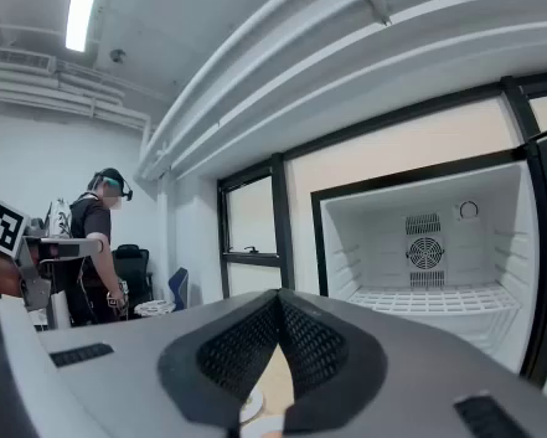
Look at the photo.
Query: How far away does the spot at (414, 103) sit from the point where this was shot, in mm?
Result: about 804 mm
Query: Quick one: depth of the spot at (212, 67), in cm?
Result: about 77 cm
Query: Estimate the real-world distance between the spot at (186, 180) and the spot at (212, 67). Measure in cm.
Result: about 155 cm
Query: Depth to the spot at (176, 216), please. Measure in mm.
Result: about 2314 mm
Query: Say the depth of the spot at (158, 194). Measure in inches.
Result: about 93 in
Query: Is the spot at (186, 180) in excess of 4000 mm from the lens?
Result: no
